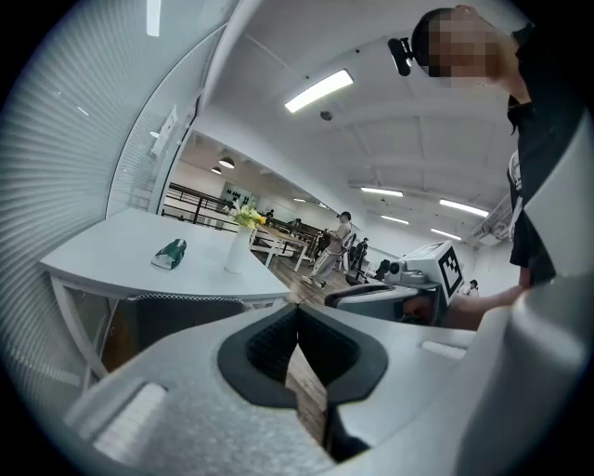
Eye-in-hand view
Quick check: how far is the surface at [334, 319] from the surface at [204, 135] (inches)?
135.1in
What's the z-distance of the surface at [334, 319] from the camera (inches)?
3.0in
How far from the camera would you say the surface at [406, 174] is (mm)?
3144mm
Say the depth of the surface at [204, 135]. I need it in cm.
212.5cm
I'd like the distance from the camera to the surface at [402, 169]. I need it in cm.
308.7cm
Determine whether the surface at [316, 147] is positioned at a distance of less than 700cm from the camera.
yes
